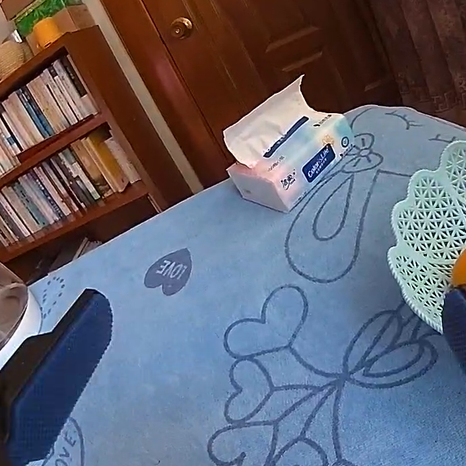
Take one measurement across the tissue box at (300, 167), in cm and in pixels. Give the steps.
True size ~ 6.3 cm
Opposite edges: (280, 138), (313, 185)
Size in the image = sqrt((313 - 280)**2 + (185 - 138)**2) = 57 px
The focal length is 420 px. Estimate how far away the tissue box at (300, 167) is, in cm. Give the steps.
Distance = focal length * true size / size in the image = 420 * 6.3 / 57 = 46.4 cm
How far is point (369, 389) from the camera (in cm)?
22.9
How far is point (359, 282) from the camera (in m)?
0.313
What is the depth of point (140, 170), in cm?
122.9
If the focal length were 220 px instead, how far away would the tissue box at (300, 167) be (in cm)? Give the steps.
Distance = focal length * true size / size in the image = 220 * 6.3 / 57 = 24.3 cm
